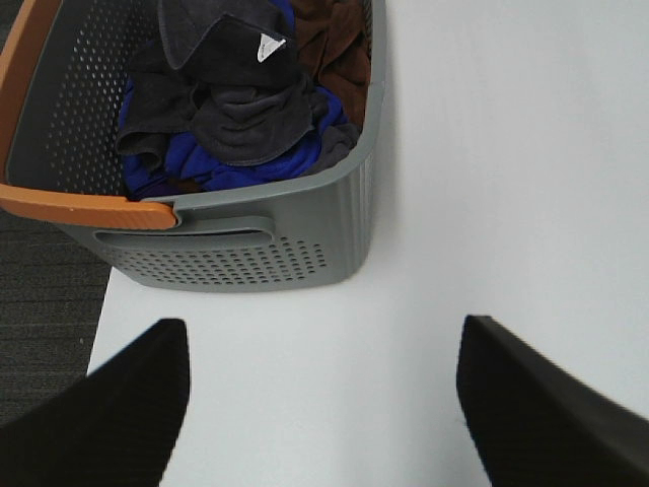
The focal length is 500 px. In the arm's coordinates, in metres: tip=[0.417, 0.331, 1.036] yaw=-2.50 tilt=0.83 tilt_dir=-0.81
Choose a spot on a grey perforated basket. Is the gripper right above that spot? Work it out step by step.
Grey perforated basket: pixel (291, 233)
Spot straight below the gripper: (362, 433)
Offset right in the picture ≈ -0.040 m
Offset up in the picture ≈ 0.116 m
Picture right, in the arm's axes = (cos(yaw), sin(yaw)) = (cos(-2.50), sin(-2.50)) = (-0.801, -0.598)
Picture up, in the arm's axes = (-sin(yaw), cos(yaw)) = (0.598, -0.801)
Move = offset right × picture right + offset up × picture up = -0.040 × (-0.801, -0.598) + 0.116 × (0.598, -0.801) = (0.101, -0.069) m
Target = tip + move = (0.417, 0.331) + (0.101, -0.069) = (0.518, 0.262) m
Distance to move = √(0.101² + (-0.069)²) = 0.122 m
Lined up (within 0.02 m)? 0.122 ≥ 0.02, so no
